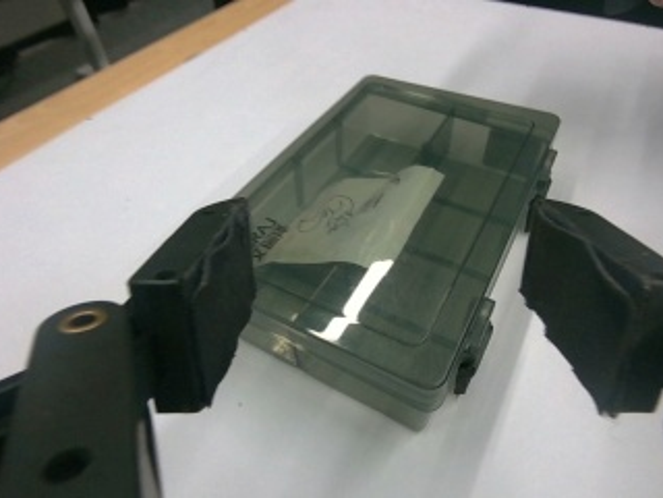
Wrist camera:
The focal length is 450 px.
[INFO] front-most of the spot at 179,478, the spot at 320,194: The spot at 179,478
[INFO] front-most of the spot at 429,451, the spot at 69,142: The spot at 429,451
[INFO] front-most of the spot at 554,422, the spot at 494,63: The spot at 554,422
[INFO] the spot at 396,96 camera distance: 31 cm
